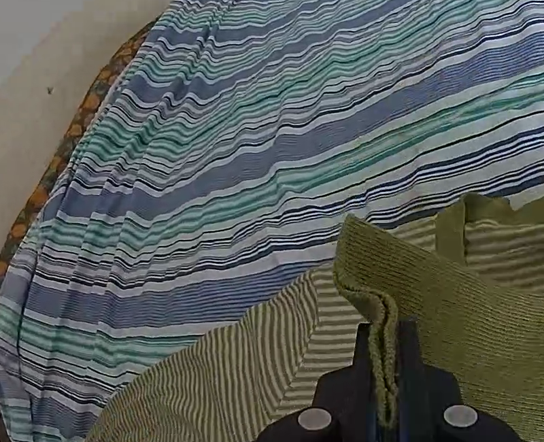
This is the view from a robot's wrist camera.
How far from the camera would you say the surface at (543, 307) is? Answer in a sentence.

The picture puts the surface at (543, 307) at a depth of 157 millimeters.

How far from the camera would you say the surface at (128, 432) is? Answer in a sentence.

The picture puts the surface at (128, 432) at a depth of 396 millimeters.

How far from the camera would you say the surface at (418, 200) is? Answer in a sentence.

The picture puts the surface at (418, 200) at a depth of 282 millimeters.

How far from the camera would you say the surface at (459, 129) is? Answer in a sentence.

The picture puts the surface at (459, 129) at a depth of 292 millimeters.

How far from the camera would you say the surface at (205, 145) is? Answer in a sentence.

The picture puts the surface at (205, 145) at a depth of 707 millimeters.

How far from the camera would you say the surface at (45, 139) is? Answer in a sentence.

The picture puts the surface at (45, 139) at a depth of 982 millimeters.

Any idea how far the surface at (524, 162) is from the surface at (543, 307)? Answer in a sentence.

In the real scene, the surface at (524, 162) and the surface at (543, 307) are separated by 110 millimeters, point to point.

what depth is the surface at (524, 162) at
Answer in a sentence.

The camera sees the surface at (524, 162) at a depth of 227 millimeters.

